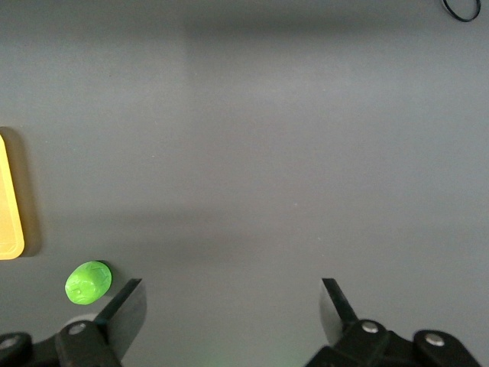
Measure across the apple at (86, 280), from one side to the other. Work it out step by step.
True size ≈ 7.5 cm
Edges: (75, 269), (102, 296)
Size in pixels = sqrt((102 - 75)^2 + (296 - 269)^2) = 38 px
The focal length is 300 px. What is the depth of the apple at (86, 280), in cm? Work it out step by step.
Depth = focal length * true size / size in pixels = 300 * 7.5 / 38 = 59.2 cm
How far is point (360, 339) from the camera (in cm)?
9.8
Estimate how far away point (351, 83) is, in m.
0.54
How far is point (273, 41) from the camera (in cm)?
52.6
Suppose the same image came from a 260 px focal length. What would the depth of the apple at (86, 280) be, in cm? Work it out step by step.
Depth = focal length * true size / size in pixels = 260 * 7.5 / 38 = 51.3 cm
